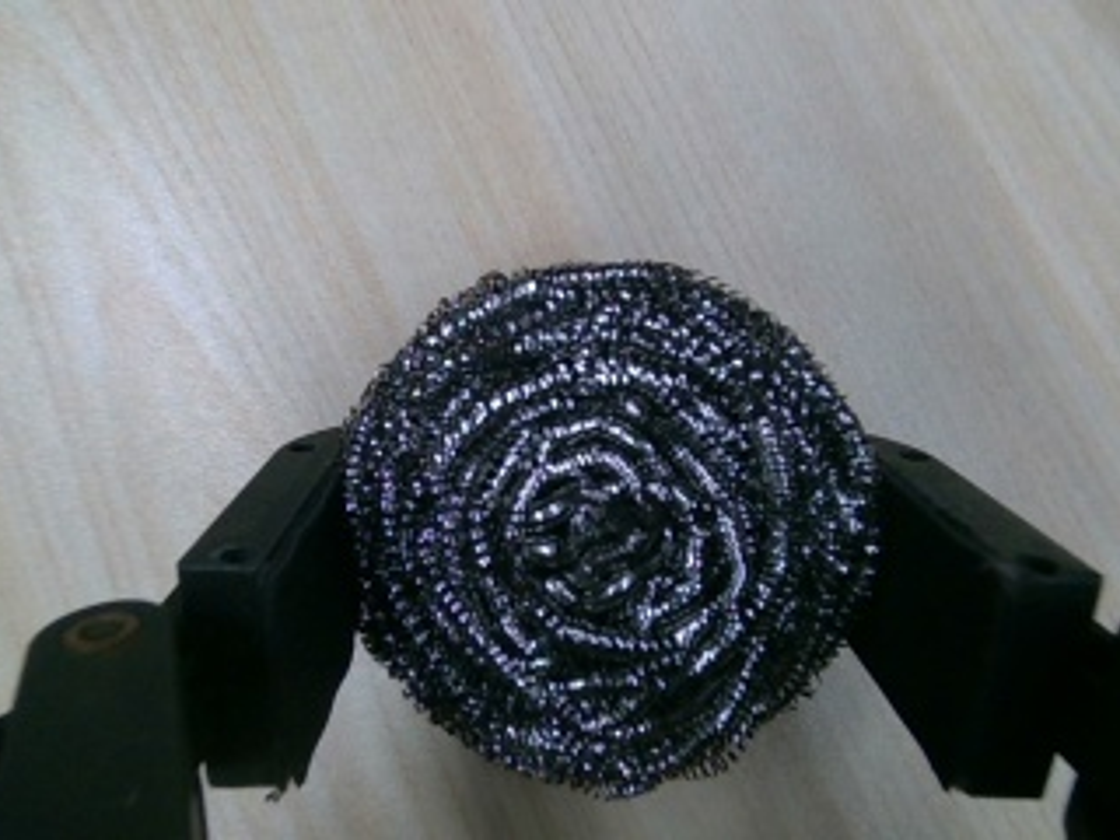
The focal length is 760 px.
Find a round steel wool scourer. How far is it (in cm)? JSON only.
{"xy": [610, 467], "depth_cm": 7.2}
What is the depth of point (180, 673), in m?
0.061
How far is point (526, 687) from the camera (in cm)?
7.3
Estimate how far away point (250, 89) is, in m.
0.116
